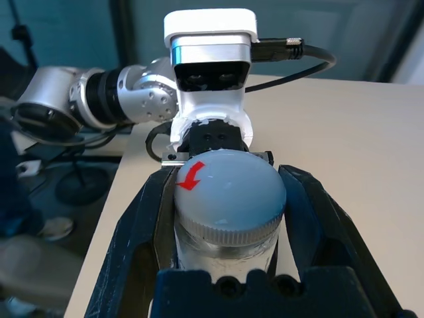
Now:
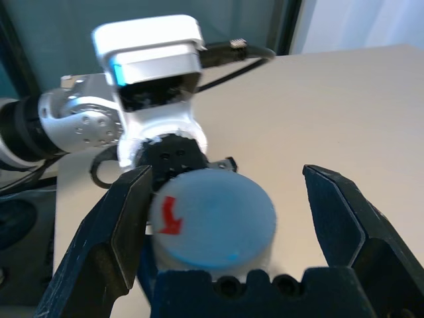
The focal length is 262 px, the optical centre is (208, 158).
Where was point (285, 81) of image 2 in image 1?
[374, 108]
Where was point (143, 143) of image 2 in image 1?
[192, 123]
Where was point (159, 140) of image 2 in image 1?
[207, 122]
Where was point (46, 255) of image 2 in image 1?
hidden
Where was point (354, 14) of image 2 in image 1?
out of view
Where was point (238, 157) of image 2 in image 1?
hidden
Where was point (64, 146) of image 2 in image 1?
[131, 116]
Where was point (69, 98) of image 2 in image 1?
[142, 74]
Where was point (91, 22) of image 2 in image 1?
hidden
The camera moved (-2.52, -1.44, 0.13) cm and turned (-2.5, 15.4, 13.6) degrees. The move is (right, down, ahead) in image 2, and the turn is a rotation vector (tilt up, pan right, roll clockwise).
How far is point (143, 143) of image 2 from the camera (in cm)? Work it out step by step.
Match in image 1: (192, 123)
Lens distortion: small
Corrected for the turn = (192, 123) rotated by (2.5, -15.4, -13.6) degrees = (109, 123)
Disparity in x = 109 - 143 = -34 px
Pixels from centre = 109 - 208 = -99 px
Depth = (focal length * move right - pixels from centre * move ahead) / disparity = (262 * (-2.52) - (-99) * 0.13) / (-34) = (-660.24 - (-12.87)) / (-34) = -647.37 / (-34) = 19.0 cm
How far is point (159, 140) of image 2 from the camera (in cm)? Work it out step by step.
Match in image 1: (207, 122)
Lens distortion: small
Corrected for the turn = (207, 122) rotated by (2.5, -15.4, -13.6) degrees = (125, 118)
Disparity in x = 125 - 159 = -34 px
Pixels from centre = 125 - 208 = -83 px
Depth = (focal length * move right - pixels from centre * move ahead) / disparity = (262 * (-2.52) - (-83) * 0.13) / (-34) = (-660.24 - (-10.79)) / (-34) = -649.45 / (-34) = 19.1 cm
